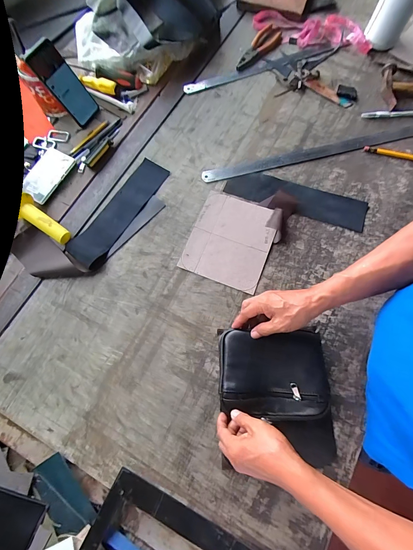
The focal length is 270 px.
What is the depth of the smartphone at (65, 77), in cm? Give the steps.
Edges: (33, 45), (92, 119)
Actual span across the view ≈ 20.9 cm
Span in the image = √((92 − 33)² + (119 − 45)²) = 95 px
Distance = focal length × actual span ÷ span in the image = 270 × 20.9 ÷ 95 = 59.4 cm
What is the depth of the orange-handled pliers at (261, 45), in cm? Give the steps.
Edges: (236, 66), (282, 34)
Actual span across the view ≈ 14.3 cm
Span in the image = √((282 − 236)² + (66 − 34)²) = 56 px
Distance = focal length × actual span ÷ span in the image = 270 × 14.3 ÷ 56 = 68.9 cm
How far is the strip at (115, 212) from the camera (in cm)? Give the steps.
Edges: (163, 168), (76, 263)
Actual span across the view ≈ 27.4 cm
Span in the image = √((163 − 76)² + (263 − 168)²) = 129 px
Distance = focal length × actual span ÷ span in the image = 270 × 27.4 ÷ 129 = 57.3 cm
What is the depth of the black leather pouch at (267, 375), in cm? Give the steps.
Edges: (219, 380), (328, 380)
Actual span across the view ≈ 19.1 cm
Span in the image = 328 − 219 = 109 px
Distance = focal length × actual span ÷ span in the image = 270 × 19.1 ÷ 109 = 47.3 cm
